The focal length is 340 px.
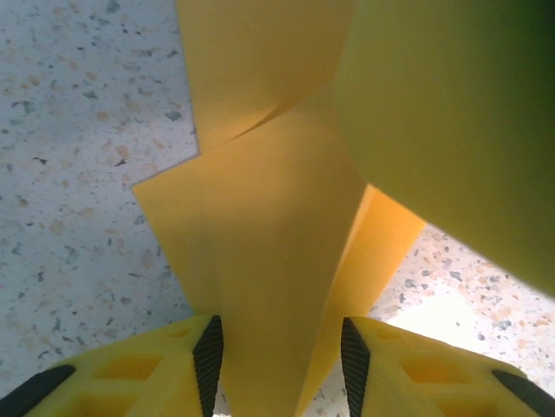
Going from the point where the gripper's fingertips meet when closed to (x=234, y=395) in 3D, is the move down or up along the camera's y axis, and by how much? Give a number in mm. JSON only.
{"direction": "down", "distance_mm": 20}

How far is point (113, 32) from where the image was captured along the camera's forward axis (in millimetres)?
95

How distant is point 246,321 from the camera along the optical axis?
0.318 ft

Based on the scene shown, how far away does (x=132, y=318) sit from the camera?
9.5 centimetres

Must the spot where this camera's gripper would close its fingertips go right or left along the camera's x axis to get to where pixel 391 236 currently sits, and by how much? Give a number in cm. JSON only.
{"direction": "right", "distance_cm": 3.3}

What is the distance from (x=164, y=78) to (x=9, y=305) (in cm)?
7.6

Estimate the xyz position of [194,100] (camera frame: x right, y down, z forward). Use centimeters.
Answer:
(-2.4, -3.1, 9.7)

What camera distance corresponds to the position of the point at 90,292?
94 millimetres

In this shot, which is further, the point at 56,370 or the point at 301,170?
the point at 301,170

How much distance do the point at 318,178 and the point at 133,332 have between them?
6.9 cm

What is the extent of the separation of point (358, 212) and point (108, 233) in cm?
7.1

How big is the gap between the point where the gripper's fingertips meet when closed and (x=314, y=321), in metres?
0.011

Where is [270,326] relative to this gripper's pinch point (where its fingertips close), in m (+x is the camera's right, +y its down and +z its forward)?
(-0.003, 0.000, 0.004)

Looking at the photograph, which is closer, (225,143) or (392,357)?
(392,357)

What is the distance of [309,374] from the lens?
9.9cm

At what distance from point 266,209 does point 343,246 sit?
2.5cm

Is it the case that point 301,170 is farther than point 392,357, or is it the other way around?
point 301,170

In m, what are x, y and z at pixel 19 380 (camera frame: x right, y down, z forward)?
(-0.072, 0.048, 0.093)

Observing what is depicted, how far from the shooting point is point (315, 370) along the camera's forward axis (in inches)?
3.90

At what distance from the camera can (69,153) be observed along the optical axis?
0.094 m

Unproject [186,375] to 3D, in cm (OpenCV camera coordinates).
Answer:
(-1.7, 3.1, 6.3)

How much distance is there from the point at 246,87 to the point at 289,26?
0.022 metres

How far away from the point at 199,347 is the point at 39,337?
5.5 centimetres

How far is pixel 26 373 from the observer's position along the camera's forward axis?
9.3 centimetres

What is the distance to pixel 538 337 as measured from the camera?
106 millimetres
